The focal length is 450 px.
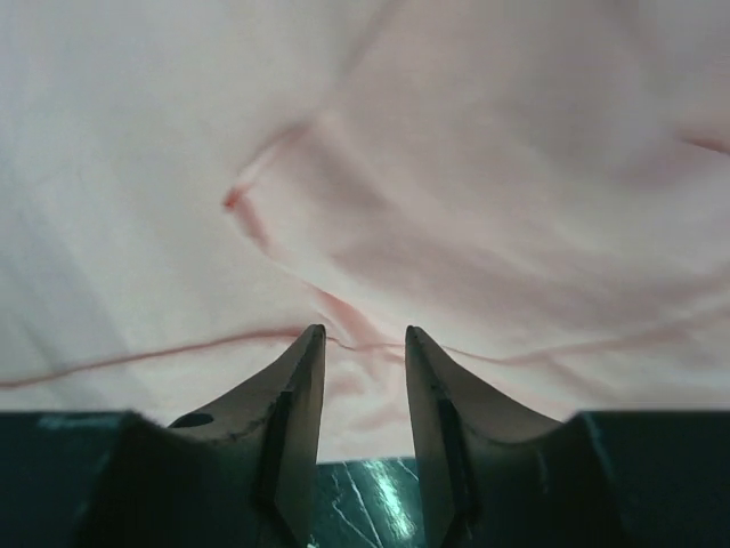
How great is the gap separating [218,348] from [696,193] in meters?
0.27

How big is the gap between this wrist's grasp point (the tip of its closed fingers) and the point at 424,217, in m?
0.08

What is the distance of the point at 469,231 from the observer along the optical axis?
204mm

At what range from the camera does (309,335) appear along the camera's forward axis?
13.6 centimetres

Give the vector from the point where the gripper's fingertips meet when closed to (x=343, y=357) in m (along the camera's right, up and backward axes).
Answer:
(-0.013, -0.026, -0.109)

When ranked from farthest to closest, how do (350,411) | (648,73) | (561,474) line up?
(350,411)
(648,73)
(561,474)

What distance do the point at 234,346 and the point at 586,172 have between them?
0.22 metres

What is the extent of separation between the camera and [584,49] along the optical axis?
0.525 feet

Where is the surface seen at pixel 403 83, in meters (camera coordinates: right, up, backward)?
(0.014, 0.081, -0.185)

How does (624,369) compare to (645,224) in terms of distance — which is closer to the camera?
(645,224)

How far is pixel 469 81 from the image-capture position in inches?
6.96

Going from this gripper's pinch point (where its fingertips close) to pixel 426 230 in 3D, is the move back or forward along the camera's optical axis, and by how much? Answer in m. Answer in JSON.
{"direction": "forward", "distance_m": 0.061}

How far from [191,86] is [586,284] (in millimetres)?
209

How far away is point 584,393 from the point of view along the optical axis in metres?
0.22

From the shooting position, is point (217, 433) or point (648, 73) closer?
point (217, 433)

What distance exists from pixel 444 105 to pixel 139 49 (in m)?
0.15

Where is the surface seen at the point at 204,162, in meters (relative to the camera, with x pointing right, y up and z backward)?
(-0.087, 0.061, -0.234)

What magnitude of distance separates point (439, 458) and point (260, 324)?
20.8cm

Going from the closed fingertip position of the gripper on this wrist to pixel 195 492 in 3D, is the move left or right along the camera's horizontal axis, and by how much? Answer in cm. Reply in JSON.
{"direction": "left", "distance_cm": 1.7}

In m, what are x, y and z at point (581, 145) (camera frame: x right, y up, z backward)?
(0.083, 0.052, -0.174)

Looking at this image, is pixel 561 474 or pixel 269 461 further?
pixel 269 461

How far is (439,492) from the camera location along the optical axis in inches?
3.11

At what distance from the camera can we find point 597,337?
0.21 m

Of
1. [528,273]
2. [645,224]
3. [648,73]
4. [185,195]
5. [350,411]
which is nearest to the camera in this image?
[648,73]

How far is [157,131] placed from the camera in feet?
0.77

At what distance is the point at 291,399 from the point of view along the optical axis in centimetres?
8.7

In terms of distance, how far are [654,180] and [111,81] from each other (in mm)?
261
